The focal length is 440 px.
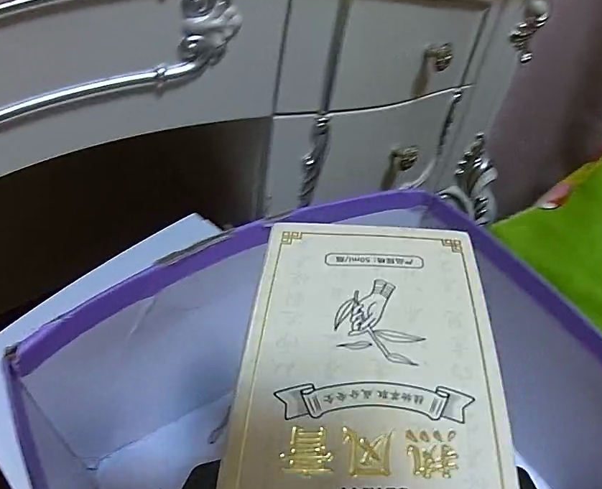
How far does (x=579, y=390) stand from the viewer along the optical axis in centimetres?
19.6

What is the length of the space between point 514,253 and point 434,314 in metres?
0.156

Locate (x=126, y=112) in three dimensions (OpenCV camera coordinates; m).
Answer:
(-0.115, -0.088, 0.266)

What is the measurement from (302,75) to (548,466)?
1.038 feet

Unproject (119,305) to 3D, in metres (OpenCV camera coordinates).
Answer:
(-0.078, 0.024, 0.177)

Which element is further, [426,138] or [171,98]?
[426,138]

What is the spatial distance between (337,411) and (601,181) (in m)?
0.267

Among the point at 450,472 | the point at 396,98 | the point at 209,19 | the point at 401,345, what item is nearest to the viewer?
the point at 450,472

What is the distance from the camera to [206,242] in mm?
200

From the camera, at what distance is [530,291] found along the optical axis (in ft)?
0.694

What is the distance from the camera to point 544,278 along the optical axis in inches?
8.65

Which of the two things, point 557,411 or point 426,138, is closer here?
point 557,411

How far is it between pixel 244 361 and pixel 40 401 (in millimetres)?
134

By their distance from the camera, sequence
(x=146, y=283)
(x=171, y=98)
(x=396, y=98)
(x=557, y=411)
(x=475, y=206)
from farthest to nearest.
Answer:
(x=475, y=206), (x=396, y=98), (x=171, y=98), (x=557, y=411), (x=146, y=283)

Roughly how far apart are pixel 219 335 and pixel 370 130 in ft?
0.769

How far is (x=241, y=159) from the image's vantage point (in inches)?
14.45

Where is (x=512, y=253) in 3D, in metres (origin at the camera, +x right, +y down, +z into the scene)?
(0.113, 0.003, 0.219)

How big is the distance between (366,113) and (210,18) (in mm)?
161

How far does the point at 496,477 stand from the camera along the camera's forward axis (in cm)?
6.2

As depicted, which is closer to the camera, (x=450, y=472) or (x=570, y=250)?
(x=450, y=472)

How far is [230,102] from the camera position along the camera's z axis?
300mm

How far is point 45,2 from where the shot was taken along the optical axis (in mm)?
190

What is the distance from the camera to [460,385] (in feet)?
0.250
